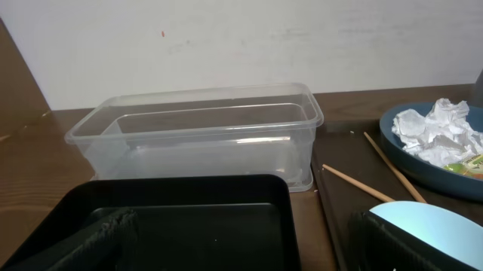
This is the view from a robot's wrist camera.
Still short of the black tray seen at column 216, row 221 after the jaws advance 9 inches straight ahead? (yes/no) -> No.
Give me the side offset to the dark blue plate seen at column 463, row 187, measured from the fingertips. -> Right by 9.8 inches.
What forward advance puts the fingertips level with the dark blue plate? -> 5.9 inches.
How far must the arm move sideways so the gripper is aligned with the black tray seen at column 216, row 221? -> Left by 1.2 inches.
